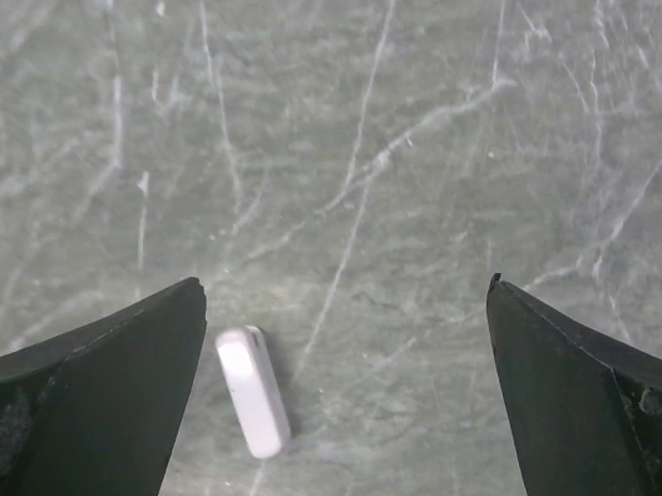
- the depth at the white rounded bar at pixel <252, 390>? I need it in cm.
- Somewhere near 39.4cm.
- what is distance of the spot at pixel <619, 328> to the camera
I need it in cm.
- Close to 40.8cm.
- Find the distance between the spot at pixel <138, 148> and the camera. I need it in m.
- 0.497m, roughly.
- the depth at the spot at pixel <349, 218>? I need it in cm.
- Roughly 45.6cm.
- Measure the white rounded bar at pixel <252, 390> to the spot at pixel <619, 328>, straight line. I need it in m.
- Estimated: 0.312m.
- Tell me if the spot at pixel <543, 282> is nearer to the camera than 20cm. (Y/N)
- N
